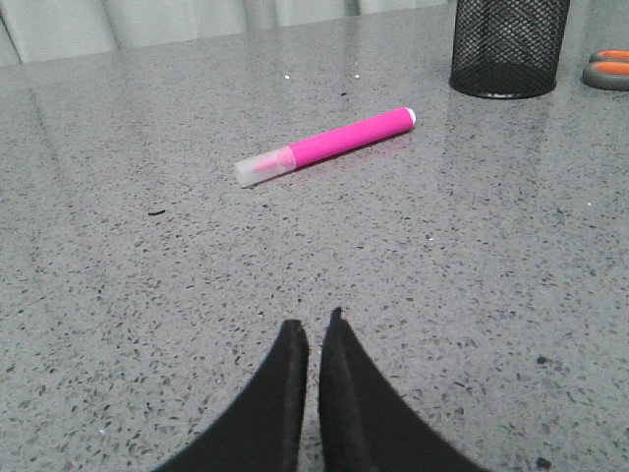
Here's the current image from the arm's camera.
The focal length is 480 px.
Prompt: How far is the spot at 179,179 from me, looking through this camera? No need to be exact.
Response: 293mm

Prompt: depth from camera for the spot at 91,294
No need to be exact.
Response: 209mm

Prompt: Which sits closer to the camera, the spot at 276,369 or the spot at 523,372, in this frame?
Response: The spot at 276,369

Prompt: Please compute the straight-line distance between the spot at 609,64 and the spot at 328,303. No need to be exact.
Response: 309mm

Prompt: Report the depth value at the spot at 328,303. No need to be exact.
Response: 194mm

